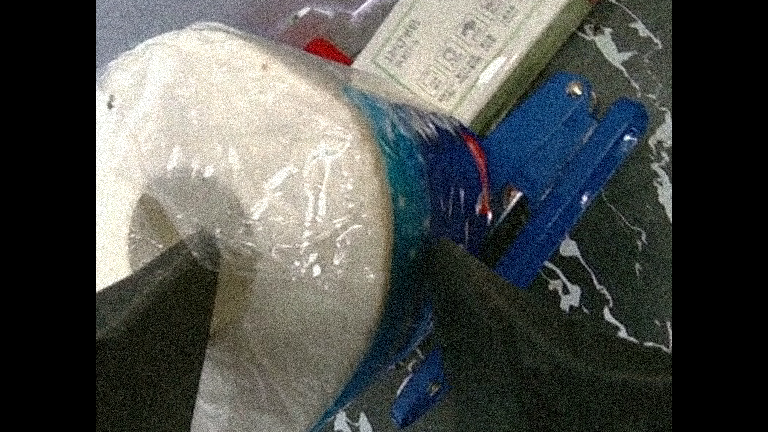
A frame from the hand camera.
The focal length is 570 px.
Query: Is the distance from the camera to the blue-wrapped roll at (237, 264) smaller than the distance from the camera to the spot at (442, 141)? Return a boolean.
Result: True
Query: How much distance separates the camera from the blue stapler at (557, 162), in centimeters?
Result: 20.9 centimetres.
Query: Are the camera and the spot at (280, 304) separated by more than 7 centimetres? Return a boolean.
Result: True
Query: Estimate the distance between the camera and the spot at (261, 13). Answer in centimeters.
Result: 23.1 centimetres.
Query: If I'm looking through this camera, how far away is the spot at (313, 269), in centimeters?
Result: 12.1 centimetres.
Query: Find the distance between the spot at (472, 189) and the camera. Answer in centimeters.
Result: 19.0 centimetres.
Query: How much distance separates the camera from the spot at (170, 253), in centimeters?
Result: 12.6 centimetres.
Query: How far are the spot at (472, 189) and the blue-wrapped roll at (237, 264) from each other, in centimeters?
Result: 9.0 centimetres.
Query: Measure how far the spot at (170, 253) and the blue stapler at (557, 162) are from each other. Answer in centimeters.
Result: 14.1 centimetres.
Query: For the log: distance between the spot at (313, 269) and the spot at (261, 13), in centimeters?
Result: 15.1 centimetres.
